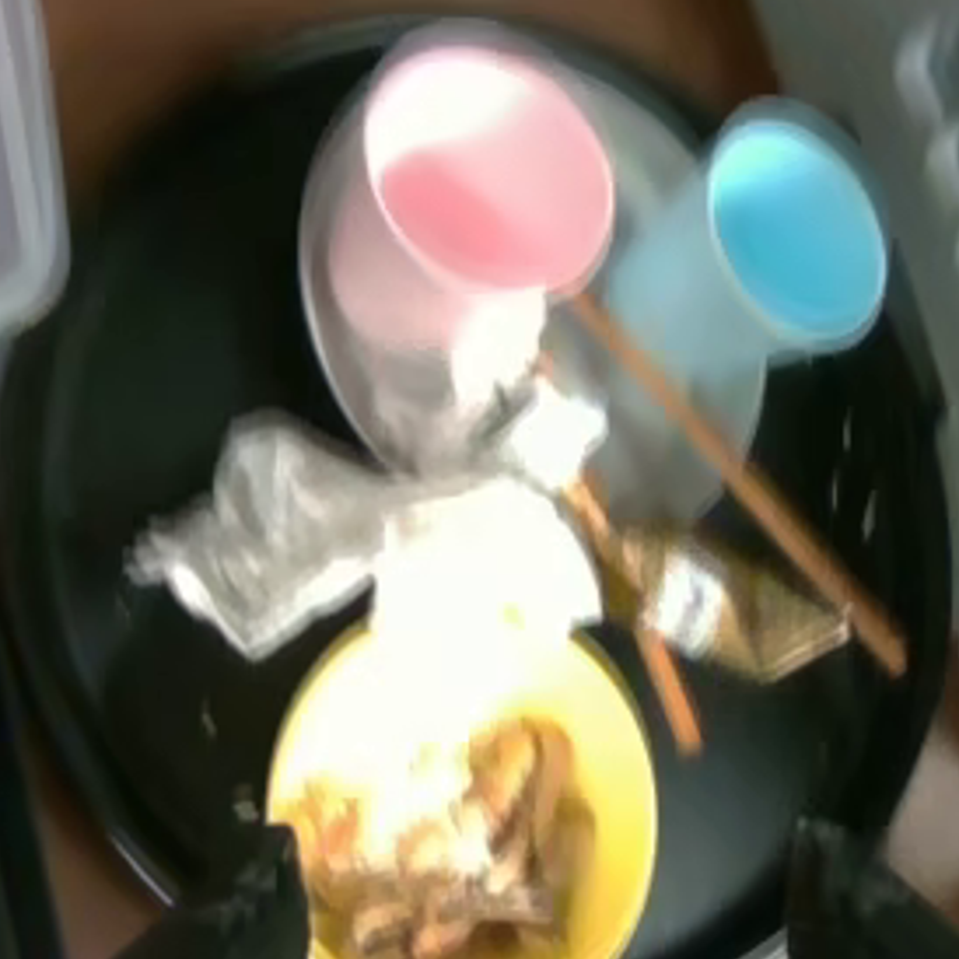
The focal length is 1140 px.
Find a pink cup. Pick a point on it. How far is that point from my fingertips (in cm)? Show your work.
Where the fingertips would meet: pixel (544, 881), depth: about 9.5 cm
Pink cup: pixel (470, 229), depth: about 35.3 cm
Ahead = object depth - fingertip depth = 35.3 - 9.5 = 25.8 cm
Right of the fingertips: about -2.5 cm
Down from the fingertips: about -11.1 cm
Total distance = sqrt(ahead^2 + right^2 + down^2) = sqrt(25.8^2 + (-2.5)^2 + (-11.1)^2) = 28.2 cm
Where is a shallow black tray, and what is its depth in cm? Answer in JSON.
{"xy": [169, 351], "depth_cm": 36.1}
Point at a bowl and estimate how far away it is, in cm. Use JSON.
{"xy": [393, 698], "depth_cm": 35.7}
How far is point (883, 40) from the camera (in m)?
0.478
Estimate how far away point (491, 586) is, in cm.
33.1
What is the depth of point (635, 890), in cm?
34.7
